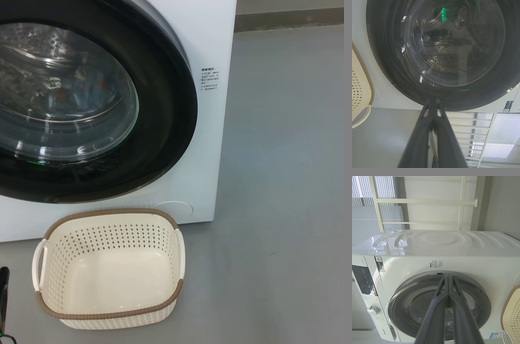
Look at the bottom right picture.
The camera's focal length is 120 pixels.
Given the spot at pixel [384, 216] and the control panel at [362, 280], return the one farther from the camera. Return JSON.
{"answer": "spot at pixel [384, 216]"}
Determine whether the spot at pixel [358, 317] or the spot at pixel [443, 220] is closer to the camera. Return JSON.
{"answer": "spot at pixel [443, 220]"}
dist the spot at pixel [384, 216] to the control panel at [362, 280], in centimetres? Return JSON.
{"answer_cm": 87.5}
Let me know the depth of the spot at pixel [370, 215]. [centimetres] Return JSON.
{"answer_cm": 117.5}
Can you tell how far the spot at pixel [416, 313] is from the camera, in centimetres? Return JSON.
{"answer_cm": 57.8}
